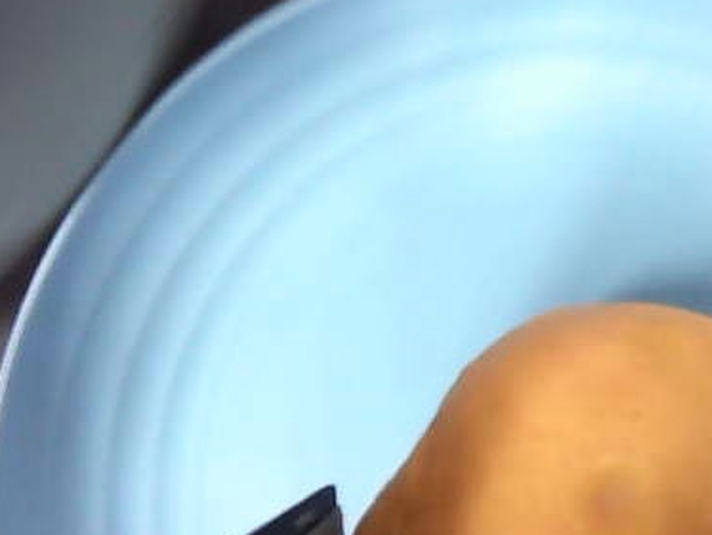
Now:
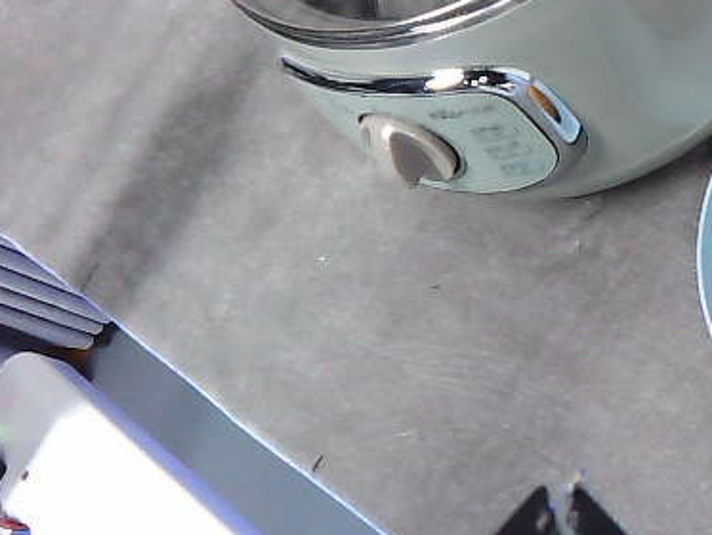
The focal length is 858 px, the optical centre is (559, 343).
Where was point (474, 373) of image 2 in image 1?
out of view
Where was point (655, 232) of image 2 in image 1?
out of view
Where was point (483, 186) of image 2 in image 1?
out of view
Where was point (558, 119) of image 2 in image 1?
out of view
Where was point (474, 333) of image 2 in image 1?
out of view
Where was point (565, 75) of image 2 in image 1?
out of view
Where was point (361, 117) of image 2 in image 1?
out of view
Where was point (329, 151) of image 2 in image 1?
out of view
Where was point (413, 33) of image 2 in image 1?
out of view
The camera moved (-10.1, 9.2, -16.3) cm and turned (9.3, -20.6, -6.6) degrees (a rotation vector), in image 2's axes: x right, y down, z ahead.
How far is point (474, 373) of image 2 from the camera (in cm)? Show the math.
Same point in image 1: out of view, so can't triangulate
Estimated depth ≈ 38.8 cm
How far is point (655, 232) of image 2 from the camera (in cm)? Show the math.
Same point in image 1: out of view, so can't triangulate
Estimated depth ≈ 37.1 cm
